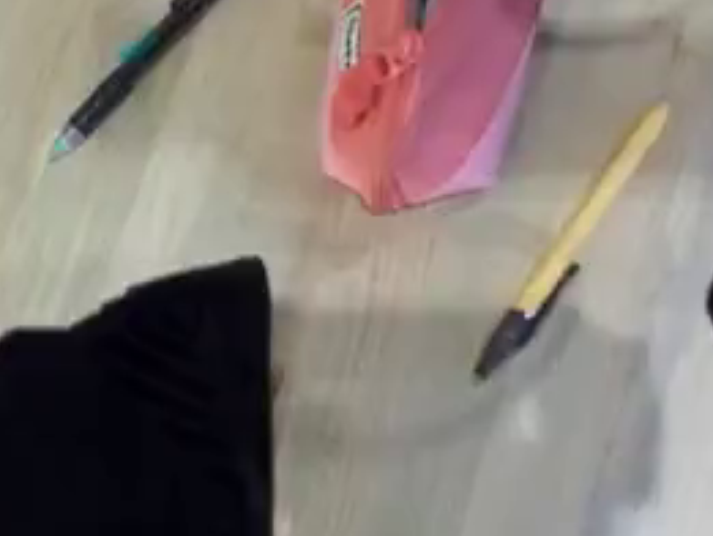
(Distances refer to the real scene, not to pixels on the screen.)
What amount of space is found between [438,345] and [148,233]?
0.14 m

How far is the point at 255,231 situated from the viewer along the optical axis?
44.8 cm

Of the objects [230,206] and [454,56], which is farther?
[230,206]

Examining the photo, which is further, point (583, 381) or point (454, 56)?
point (583, 381)

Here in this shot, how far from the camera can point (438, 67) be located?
0.38m

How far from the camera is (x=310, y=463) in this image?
0.43 meters

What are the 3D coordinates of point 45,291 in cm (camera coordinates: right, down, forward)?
(-14.2, 1.1, 44.4)

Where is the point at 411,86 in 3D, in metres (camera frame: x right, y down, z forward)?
(0.020, -0.069, 0.375)

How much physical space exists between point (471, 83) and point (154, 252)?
0.527 feet

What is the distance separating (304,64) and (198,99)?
0.05m

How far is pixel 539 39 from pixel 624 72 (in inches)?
1.59

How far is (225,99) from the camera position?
0.46 metres

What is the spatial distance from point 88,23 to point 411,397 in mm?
230

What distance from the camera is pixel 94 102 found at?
0.45 meters

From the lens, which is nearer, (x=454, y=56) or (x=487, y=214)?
(x=454, y=56)

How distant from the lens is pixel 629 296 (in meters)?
0.45

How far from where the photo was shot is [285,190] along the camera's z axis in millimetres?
450

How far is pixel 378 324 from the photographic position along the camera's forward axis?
0.44m

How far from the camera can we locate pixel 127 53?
45.2cm

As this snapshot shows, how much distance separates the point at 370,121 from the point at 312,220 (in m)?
0.07

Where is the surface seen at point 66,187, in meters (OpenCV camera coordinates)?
(-0.134, -0.037, 0.450)
